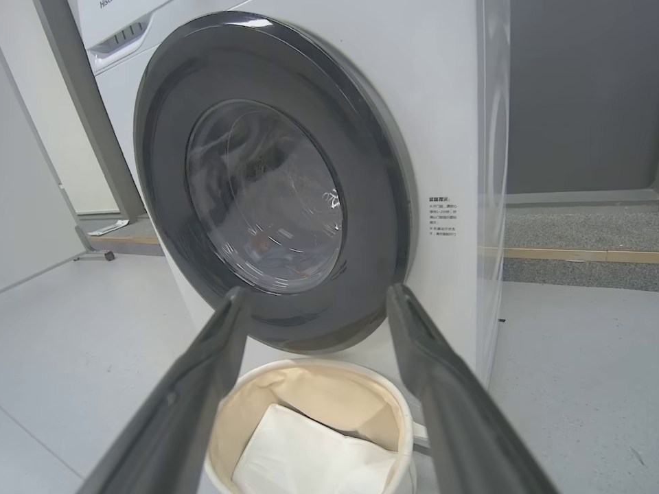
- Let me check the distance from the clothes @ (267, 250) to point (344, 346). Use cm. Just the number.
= 21.2
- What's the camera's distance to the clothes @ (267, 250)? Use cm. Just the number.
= 58.5
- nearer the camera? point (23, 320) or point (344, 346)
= point (344, 346)
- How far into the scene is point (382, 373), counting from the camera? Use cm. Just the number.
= 54.0
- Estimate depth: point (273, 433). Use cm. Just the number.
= 55.8
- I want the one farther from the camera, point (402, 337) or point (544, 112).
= point (544, 112)
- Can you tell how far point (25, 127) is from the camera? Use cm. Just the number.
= 154.5
